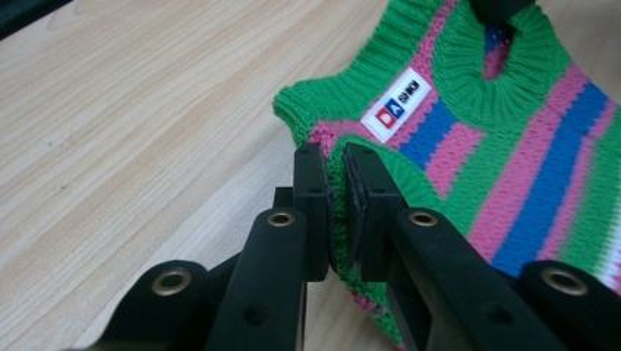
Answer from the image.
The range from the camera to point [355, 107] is 13.1cm.
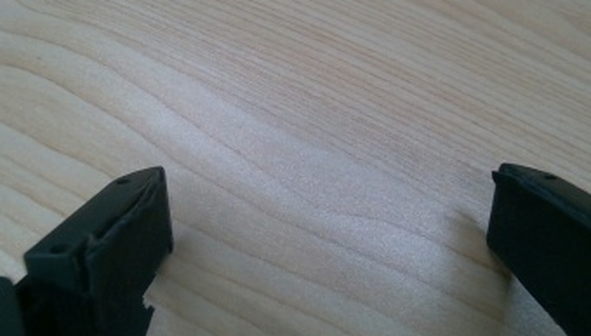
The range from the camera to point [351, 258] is 10.5cm.
